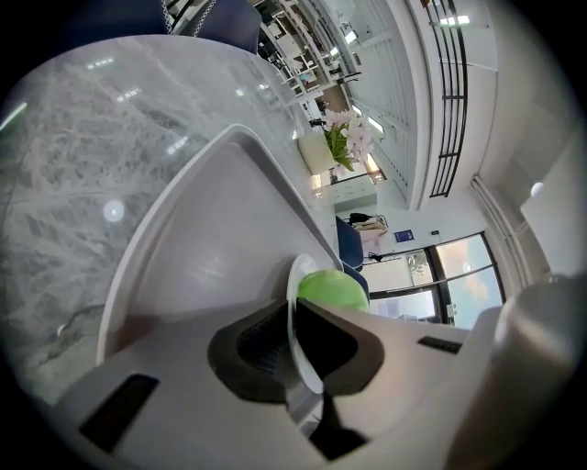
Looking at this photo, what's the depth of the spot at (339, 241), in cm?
83.7 cm.
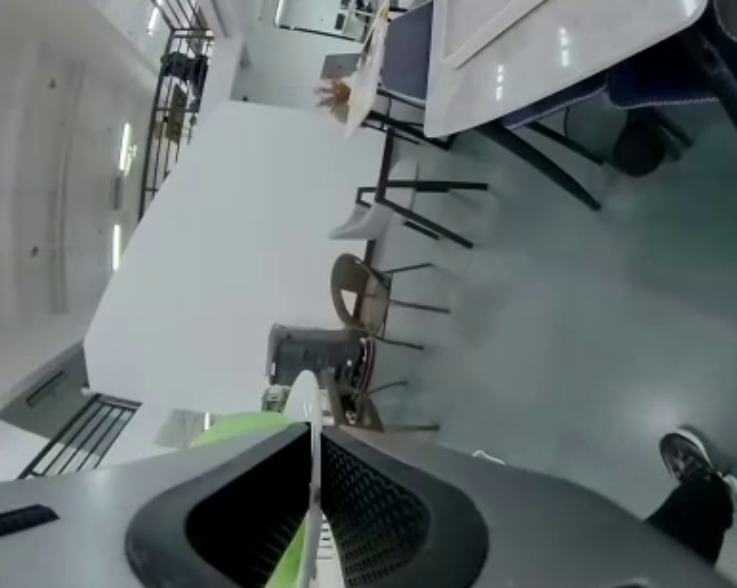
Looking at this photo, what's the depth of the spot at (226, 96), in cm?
360.2 cm.
